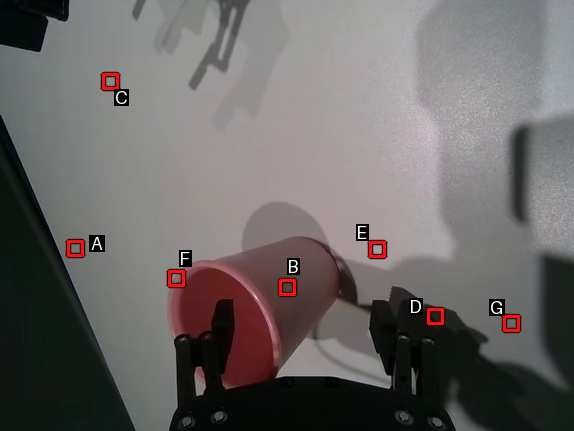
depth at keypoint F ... 17 centimetres
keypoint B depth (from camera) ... 16 centimetres
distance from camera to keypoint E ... 20 centimetres
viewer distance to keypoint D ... 19 centimetres
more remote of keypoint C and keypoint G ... keypoint C
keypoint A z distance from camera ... 39 centimetres
